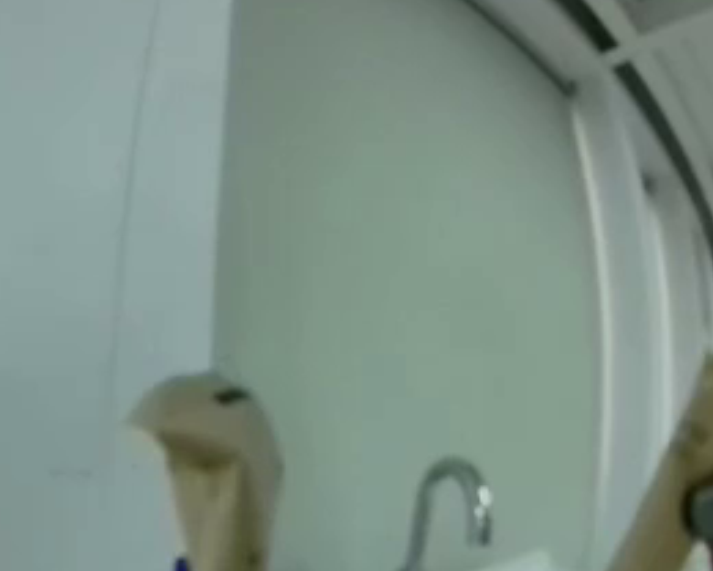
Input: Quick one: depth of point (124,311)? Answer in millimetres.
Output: Close to 352 mm.
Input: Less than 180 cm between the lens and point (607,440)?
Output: yes
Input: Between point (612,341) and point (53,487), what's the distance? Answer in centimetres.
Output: I get 176.7 cm.
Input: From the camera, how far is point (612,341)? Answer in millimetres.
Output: Around 1539 mm.
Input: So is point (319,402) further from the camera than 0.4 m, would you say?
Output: yes
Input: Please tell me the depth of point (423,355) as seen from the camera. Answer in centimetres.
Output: About 84.6 cm from the camera.
